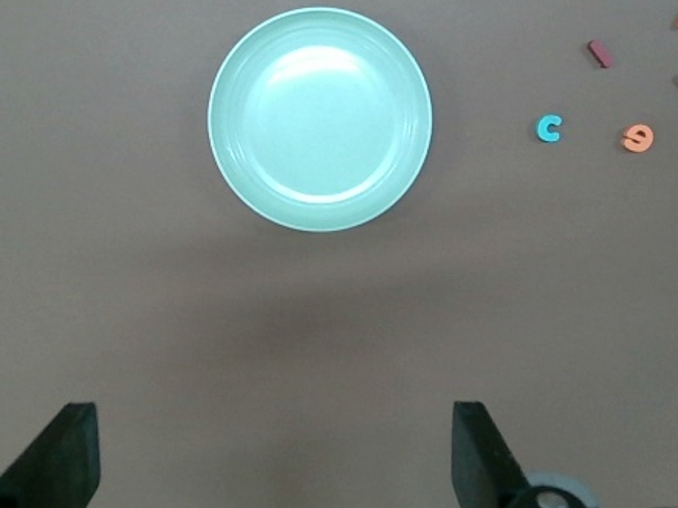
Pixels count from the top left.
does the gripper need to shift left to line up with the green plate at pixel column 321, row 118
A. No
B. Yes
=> A.
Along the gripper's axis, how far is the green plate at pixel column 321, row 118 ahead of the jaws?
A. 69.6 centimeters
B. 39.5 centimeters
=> B.
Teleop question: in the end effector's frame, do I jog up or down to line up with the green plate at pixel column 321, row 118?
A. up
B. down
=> A.
